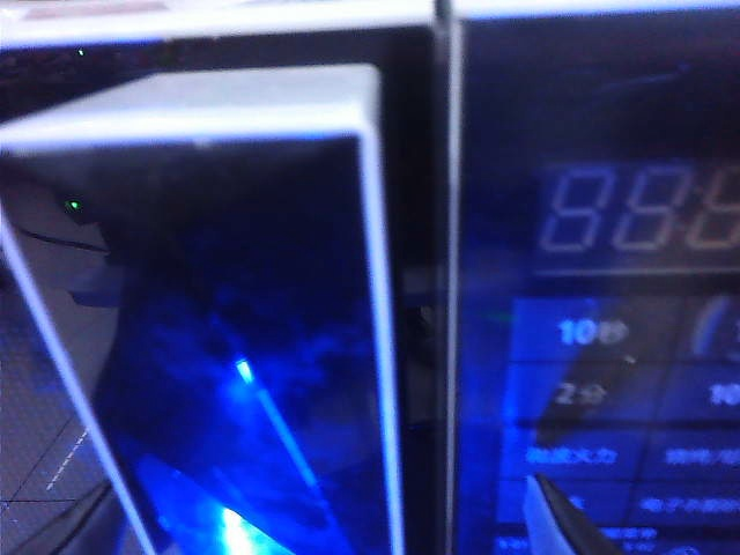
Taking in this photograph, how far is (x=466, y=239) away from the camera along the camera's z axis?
79 mm

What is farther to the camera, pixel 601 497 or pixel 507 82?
pixel 601 497

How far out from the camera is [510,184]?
74mm

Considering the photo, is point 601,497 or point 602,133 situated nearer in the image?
point 602,133

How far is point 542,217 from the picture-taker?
76mm

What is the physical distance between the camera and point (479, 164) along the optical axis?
73mm

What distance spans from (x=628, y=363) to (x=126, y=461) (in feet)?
0.27

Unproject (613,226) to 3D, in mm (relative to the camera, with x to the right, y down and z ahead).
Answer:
(34, -7, 76)

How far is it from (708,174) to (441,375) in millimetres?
52

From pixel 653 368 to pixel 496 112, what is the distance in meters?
0.05

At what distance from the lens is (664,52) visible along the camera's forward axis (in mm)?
64

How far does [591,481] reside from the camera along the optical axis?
0.10 m

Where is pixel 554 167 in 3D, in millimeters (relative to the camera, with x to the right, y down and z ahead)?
(24, -15, 72)

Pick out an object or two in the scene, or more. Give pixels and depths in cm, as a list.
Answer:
- panel (601,346): 8.8 cm

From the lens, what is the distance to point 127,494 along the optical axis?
0.09 meters

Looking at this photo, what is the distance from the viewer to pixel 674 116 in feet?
0.22

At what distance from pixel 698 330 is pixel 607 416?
2.3 centimetres
